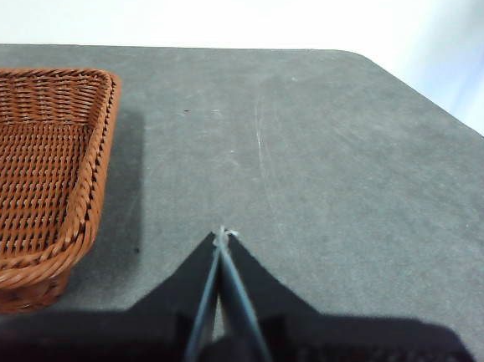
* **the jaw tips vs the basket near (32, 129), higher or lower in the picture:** lower
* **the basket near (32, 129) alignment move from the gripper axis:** 20 cm to the left; 3 cm down
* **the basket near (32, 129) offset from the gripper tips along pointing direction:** 27 cm
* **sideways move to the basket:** 20 cm to the left
